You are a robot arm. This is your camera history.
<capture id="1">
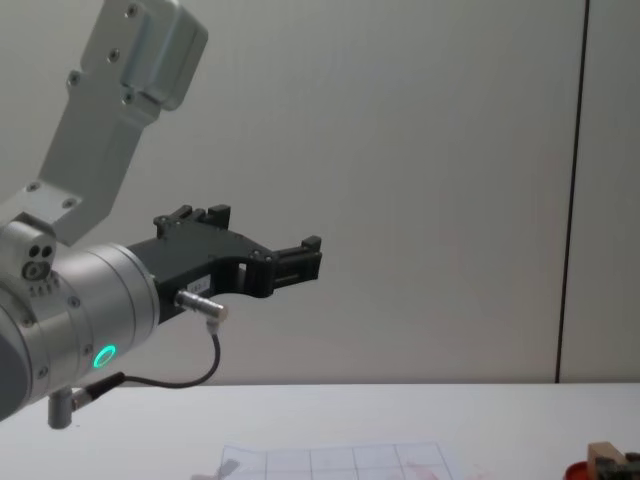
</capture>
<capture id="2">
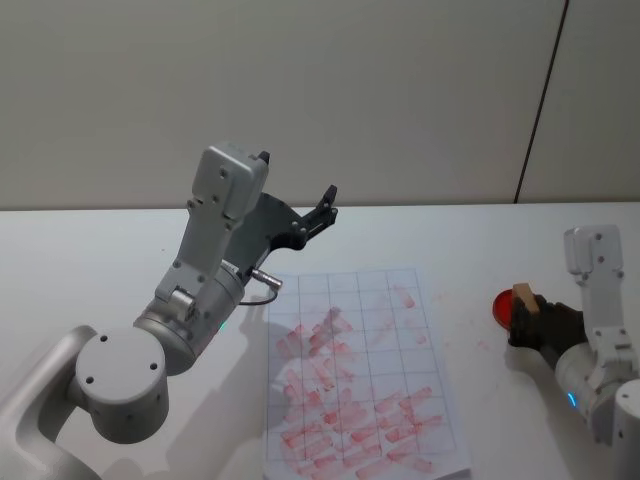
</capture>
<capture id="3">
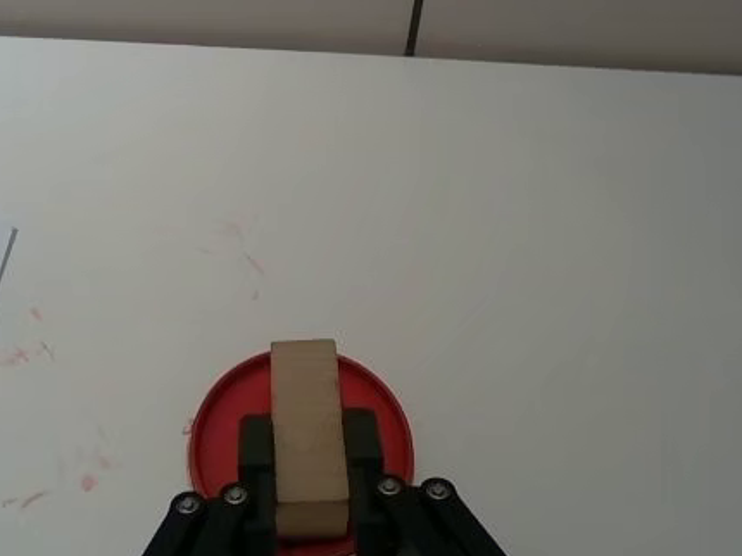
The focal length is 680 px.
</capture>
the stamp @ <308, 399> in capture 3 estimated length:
4.8 centimeters
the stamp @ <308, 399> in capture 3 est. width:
1.7 centimeters
